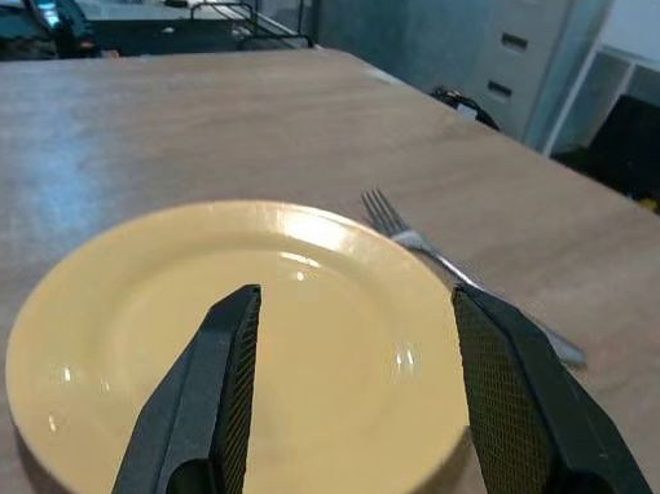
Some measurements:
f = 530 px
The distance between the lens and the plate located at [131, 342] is 21.8 centimeters.
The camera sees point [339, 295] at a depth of 26.4 centimeters.
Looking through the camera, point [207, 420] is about 6.9 centimeters away.
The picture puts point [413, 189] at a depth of 39.3 centimeters.
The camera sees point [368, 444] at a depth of 18.7 centimeters.
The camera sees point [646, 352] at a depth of 26.9 centimeters.
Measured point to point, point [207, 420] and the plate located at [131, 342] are 16.6 centimeters apart.
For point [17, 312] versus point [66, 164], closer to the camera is point [17, 312].
